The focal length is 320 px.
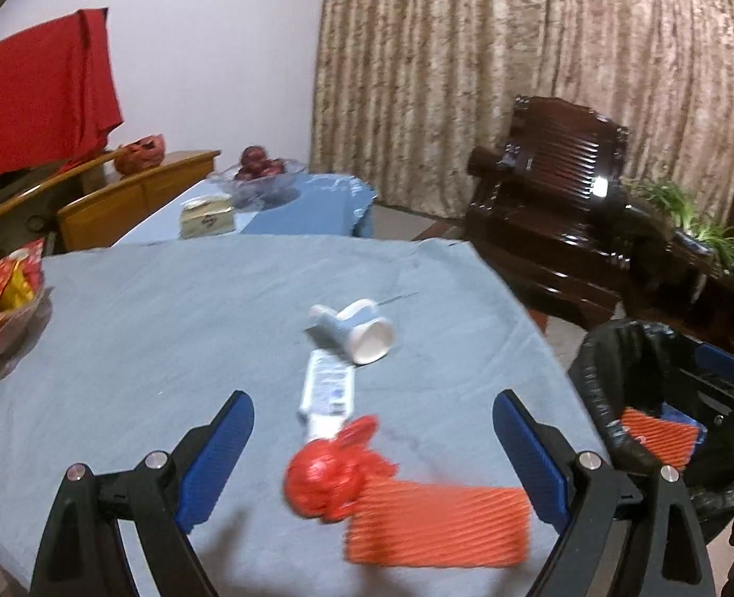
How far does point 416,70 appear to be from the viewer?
1803 millimetres

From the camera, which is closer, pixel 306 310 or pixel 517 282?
pixel 306 310

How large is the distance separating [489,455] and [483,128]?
209.6 cm

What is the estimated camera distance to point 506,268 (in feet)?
4.320

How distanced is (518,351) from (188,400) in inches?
14.40

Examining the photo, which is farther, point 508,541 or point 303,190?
point 303,190

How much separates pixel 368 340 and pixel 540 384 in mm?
190

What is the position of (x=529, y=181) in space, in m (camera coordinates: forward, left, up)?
(1.557, -0.901, 0.665)

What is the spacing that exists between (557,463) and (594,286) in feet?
4.550

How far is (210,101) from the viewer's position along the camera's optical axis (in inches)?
59.67

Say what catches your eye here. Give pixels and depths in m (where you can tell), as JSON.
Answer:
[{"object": "orange mesh sleeve", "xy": [437, 530]}, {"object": "flattened white tube", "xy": [326, 388], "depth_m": 0.300}, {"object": "tabletop", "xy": [162, 333], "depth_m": 0.358}, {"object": "small box", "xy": [208, 220], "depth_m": 0.590}, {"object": "red crumpled wrapper", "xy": [327, 482], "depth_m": 0.189}]

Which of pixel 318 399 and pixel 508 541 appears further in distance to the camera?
pixel 318 399

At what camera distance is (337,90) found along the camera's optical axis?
2137 millimetres

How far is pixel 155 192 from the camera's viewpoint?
1.097 metres

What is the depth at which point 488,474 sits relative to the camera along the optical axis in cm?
22.9

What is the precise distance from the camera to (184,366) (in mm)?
317

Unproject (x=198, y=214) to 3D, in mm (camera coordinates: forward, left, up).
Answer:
(579, 344, 173)

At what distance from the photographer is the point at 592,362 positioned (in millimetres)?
303
